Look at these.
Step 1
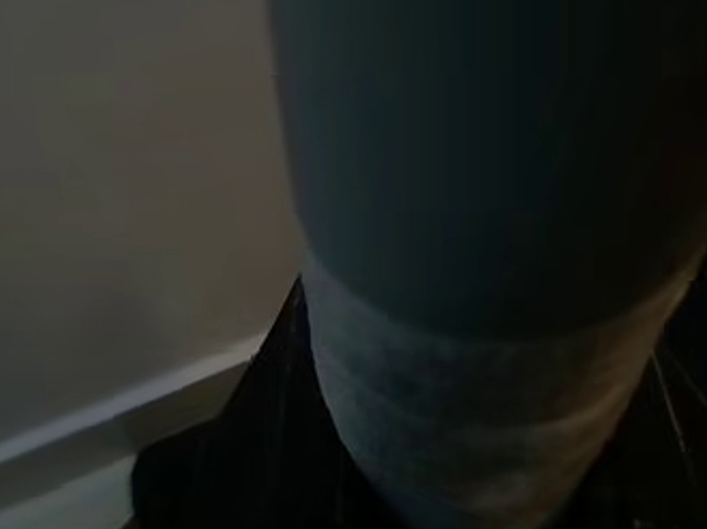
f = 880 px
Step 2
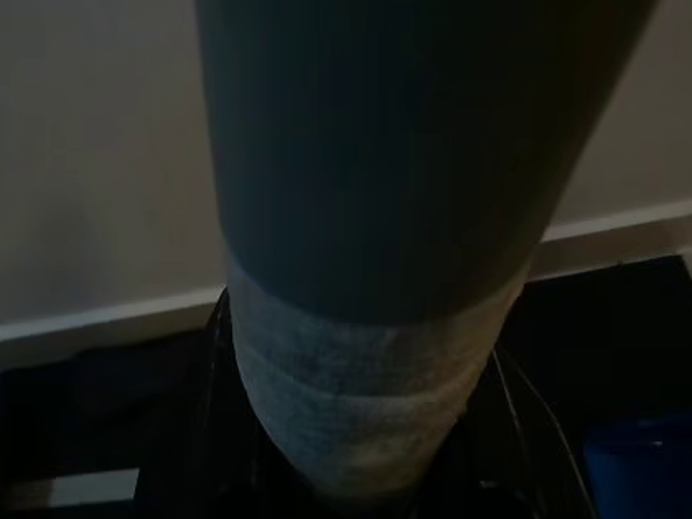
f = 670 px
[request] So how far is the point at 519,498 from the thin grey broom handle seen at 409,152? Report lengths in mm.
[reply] Approximately 36 millimetres.
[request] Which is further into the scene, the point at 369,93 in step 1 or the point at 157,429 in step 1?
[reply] The point at 157,429 in step 1.
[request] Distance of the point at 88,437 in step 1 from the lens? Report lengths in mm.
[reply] Approximately 797 millimetres.
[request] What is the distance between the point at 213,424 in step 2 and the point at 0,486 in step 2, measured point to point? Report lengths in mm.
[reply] Approximately 794 millimetres.
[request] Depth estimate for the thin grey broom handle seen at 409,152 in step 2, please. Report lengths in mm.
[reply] Approximately 48 millimetres.
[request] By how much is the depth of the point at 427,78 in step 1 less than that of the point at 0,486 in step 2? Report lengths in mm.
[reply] 680 millimetres.
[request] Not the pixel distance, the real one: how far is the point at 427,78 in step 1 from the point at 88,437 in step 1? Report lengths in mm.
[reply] Approximately 802 millimetres.
